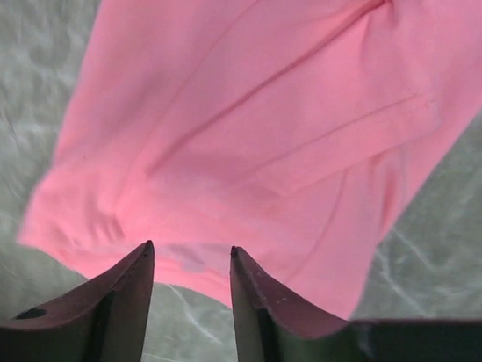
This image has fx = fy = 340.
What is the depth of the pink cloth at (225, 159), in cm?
21.9
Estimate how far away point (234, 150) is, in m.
0.220
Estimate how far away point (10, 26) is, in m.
0.188
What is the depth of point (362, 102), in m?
0.209
